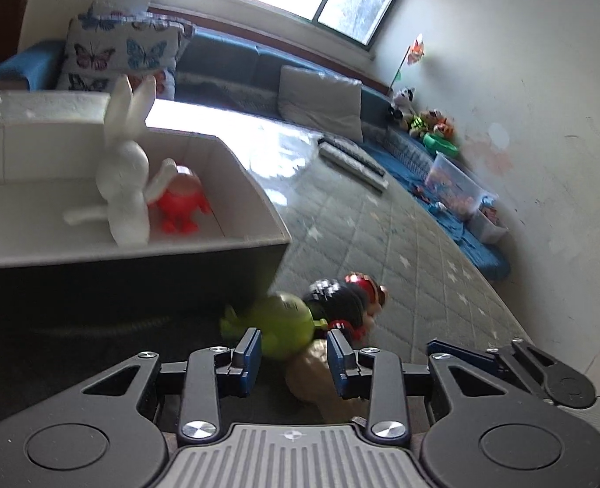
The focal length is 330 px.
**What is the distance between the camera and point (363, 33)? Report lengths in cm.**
roughly 262.7 cm

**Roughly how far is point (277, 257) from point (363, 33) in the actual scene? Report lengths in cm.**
roughly 320.9 cm

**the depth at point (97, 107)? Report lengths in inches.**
roughly 16.9 in

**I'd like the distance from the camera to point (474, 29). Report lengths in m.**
roughly 1.787 m

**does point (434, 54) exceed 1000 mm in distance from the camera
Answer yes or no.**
yes

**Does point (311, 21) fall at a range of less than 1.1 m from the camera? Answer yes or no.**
no

